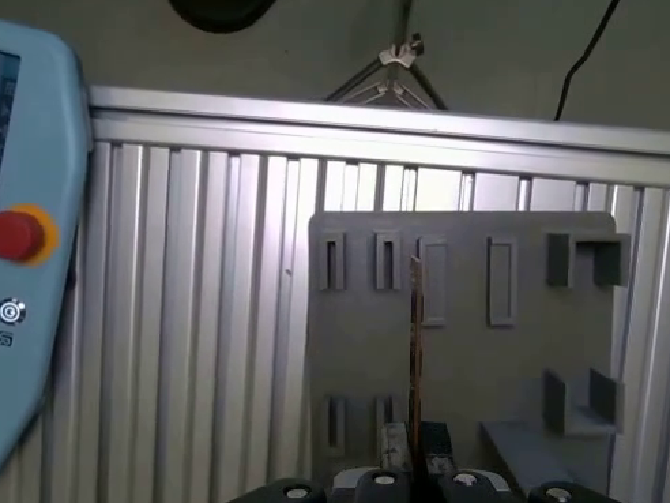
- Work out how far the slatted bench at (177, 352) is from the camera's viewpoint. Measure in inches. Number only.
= 14.7
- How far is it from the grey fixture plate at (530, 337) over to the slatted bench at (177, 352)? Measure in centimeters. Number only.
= 24.1
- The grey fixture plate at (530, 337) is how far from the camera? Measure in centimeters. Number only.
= 35.5
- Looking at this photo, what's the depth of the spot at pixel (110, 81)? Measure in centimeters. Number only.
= 121.4
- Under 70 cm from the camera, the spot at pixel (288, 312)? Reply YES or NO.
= YES.
